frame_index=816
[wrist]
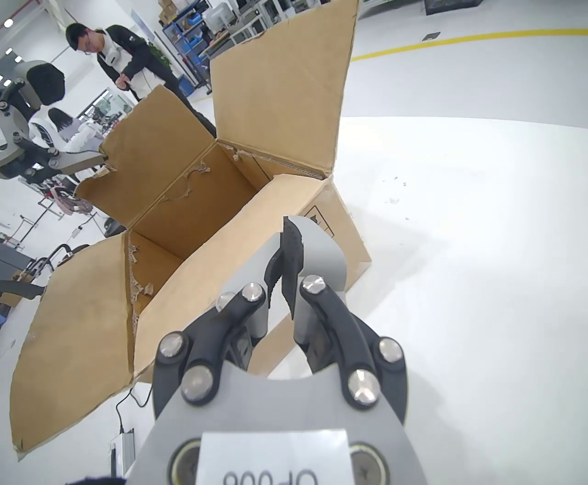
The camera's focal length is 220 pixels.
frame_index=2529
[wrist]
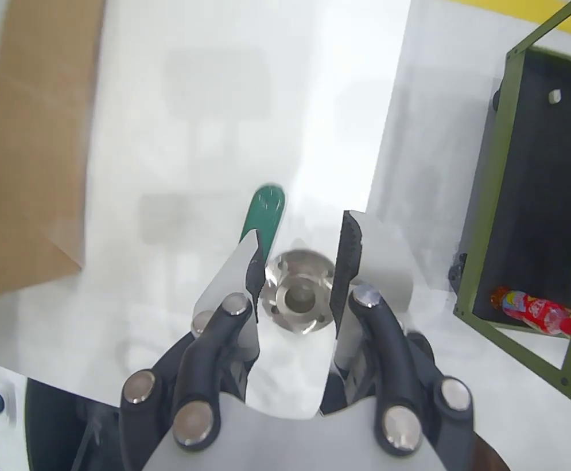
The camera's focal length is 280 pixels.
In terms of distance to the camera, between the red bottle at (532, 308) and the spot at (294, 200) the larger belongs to the red bottle at (532, 308).
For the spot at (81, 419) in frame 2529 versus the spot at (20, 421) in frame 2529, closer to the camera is the spot at (20, 421) in frame 2529.
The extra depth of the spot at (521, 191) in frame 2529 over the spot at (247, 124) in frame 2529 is 0.40 m.
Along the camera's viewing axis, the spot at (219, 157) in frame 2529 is 0.19 m out.
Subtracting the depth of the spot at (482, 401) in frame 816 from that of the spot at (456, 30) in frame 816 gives 1.38 m.
